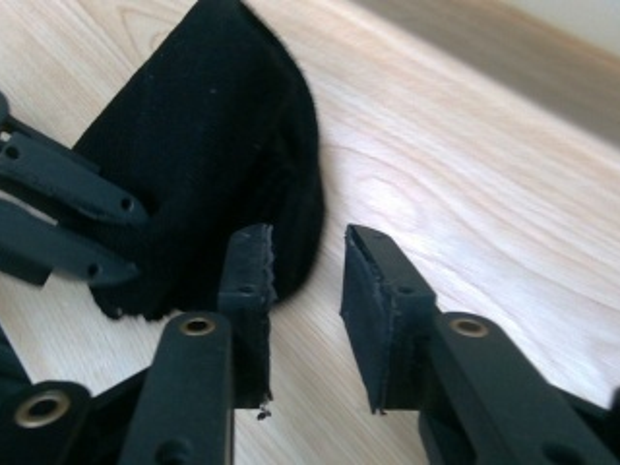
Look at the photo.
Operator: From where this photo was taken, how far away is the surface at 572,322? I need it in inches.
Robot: Close to 4.6 inches.
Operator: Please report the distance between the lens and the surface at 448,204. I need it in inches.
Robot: The camera is 5.3 inches from the surface at 448,204.
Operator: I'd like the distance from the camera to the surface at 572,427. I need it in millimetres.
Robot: 51 millimetres.
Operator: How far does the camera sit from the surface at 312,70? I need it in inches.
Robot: That's 6.3 inches.
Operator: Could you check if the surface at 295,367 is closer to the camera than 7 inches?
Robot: yes
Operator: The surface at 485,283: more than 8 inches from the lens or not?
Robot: no
